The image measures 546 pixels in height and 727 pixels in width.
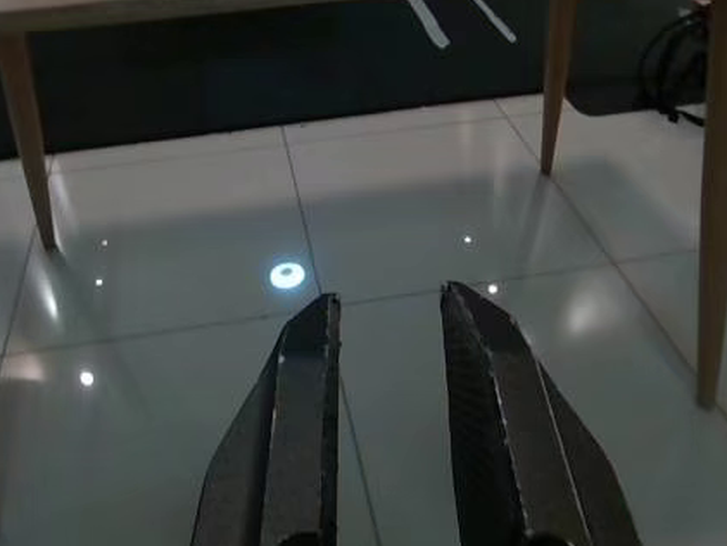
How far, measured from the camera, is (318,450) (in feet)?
0.253

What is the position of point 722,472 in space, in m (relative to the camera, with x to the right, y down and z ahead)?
(0.442, 0.244, 0.902)

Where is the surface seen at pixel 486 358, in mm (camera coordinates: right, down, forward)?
(15, 10, 88)

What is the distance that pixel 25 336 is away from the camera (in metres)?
1.115

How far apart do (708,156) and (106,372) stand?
858mm

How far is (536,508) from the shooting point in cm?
7.0

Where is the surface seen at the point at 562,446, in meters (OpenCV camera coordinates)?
(0.021, 0.018, 0.077)

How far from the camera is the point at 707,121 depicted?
76.6cm

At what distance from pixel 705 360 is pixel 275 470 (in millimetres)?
974

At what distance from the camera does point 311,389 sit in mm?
85

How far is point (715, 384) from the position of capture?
95.3cm

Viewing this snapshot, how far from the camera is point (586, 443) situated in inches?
3.18

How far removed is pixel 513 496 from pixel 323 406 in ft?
0.077

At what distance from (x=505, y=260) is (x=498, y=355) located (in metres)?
1.150

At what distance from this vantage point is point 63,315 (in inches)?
45.17

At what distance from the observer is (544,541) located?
0.068 metres
